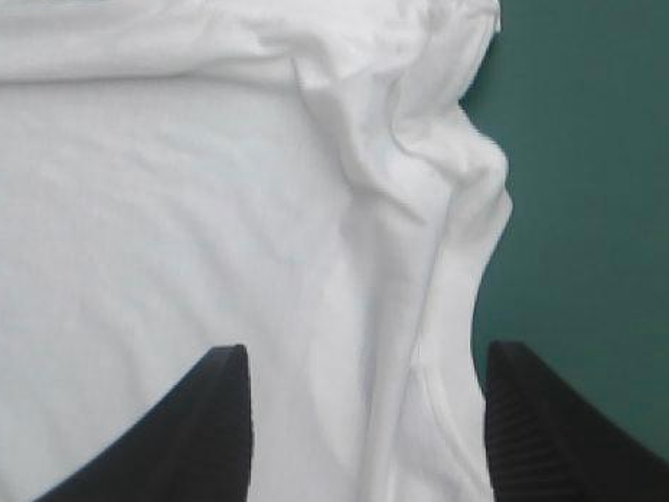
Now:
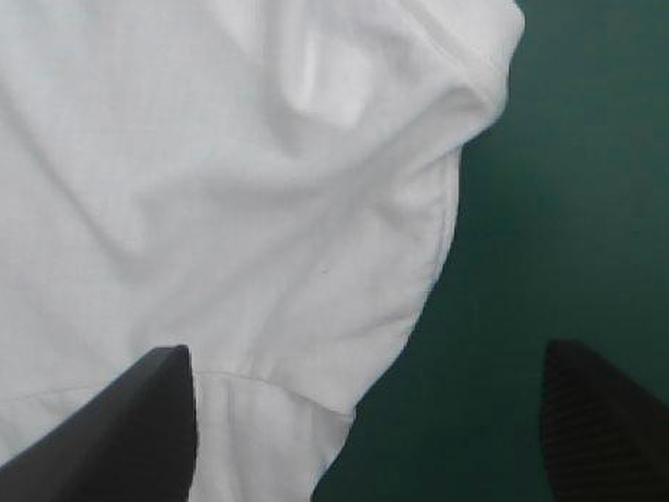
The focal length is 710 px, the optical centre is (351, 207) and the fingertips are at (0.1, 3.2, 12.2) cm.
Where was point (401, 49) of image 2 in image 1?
[454, 490]
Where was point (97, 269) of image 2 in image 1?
out of view
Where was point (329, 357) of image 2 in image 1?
out of view
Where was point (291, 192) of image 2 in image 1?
out of view
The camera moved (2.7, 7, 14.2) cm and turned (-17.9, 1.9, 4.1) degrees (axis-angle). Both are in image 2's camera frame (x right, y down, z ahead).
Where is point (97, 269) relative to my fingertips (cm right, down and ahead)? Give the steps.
Same point in image 1: out of view, so can't triangulate
Depth by eye ≈ 25.3 cm
Right of the camera = (x − centre x) × depth ÷ focal length = (97 − 351) × 25.3 ÷ 710 = -9.1 cm
Down from the camera = (y − centre y) × depth ÷ focal length = (269 − 207) × 25.3 ÷ 710 = 2.2 cm
Offset = (right, down, depth) − fingertips = (-9.1, 2.2, 25.3) − (0.1, 3.2, 12.2) = (-9.2, -1.0, 13.1) cm
Between the fingers? no
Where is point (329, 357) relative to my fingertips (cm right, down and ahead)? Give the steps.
Same point in image 1: out of view, so can't triangulate
Depth by eye ≈ 24.9 cm
Right of the camera = (x − centre x) × depth ÷ focal length = (329 − 351) × 24.9 ÷ 710 = -0.8 cm
Down from the camera = (y − centre y) × depth ÷ focal length = (357 − 207) × 24.9 ÷ 710 = 5.3 cm
Offset = (right, down, depth) − fingertips = (-0.8, 5.3, 24.9) − (0.1, 3.2, 12.2) = (-0.9, 2.1, 12.7) cm
Between the fingers? no
